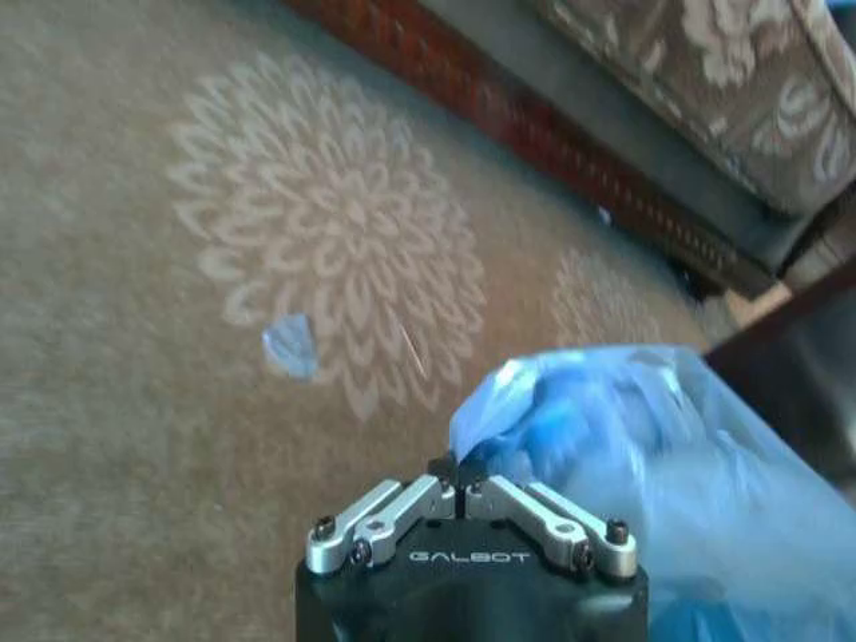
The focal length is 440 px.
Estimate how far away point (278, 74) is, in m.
0.61
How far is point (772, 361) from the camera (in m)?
0.57
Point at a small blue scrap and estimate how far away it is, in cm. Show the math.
Position in the image: (289, 347)
Opposite edges: (267, 354), (314, 342)
Span in the image = √((314 - 267)² + (354 - 342)²) = 49 px
Physical span ≈ 5.0 cm
Depth = focal length × physical span / span in the image = 440 × 5.0 / 49 = 44.9 cm
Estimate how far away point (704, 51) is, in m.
0.60
